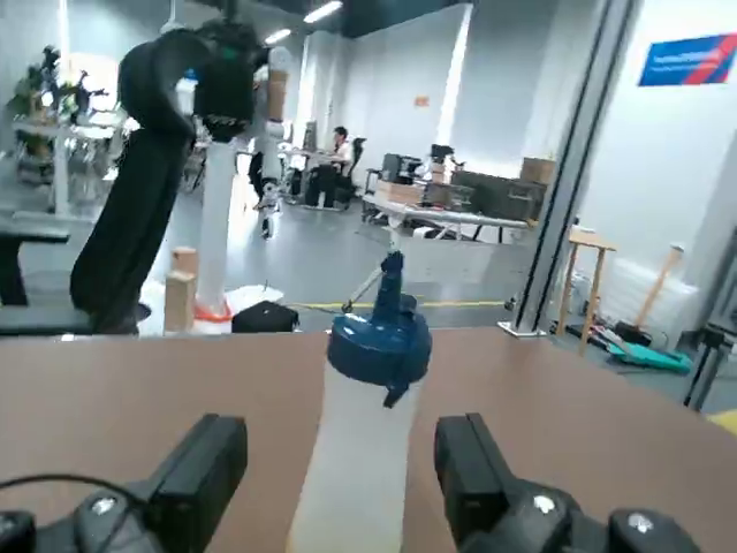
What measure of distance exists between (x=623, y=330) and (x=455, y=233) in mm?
1739

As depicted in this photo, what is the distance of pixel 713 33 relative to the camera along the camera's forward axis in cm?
286.5

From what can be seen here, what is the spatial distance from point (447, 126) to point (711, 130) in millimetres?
3369

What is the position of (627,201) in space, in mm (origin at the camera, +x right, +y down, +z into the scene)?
(1941, -611, 3367)

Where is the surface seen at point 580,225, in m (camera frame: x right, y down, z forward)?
(1.747, -0.469, 3.711)

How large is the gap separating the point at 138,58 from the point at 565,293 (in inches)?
105.78

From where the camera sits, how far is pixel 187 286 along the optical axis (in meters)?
1.79

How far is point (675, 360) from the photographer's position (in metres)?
2.87

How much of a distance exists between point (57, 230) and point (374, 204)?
1589 millimetres

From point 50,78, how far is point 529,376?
18.395ft

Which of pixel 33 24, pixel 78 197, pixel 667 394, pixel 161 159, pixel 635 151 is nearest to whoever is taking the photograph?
pixel 161 159

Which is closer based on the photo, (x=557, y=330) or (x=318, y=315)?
(x=318, y=315)

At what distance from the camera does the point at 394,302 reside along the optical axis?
22.3 centimetres

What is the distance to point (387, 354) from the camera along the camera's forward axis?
0.21 meters

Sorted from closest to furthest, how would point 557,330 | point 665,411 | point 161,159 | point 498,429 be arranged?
1. point 498,429
2. point 665,411
3. point 161,159
4. point 557,330

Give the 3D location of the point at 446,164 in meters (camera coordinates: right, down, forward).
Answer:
(0.849, -1.340, 5.096)

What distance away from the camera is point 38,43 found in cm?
530.1

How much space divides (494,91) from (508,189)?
129.63 inches

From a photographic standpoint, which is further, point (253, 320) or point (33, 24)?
point (33, 24)

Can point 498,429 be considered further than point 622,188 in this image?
No

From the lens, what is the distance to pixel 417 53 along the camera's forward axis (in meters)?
5.99

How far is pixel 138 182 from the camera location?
2.922ft

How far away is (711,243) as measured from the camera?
9.925 feet
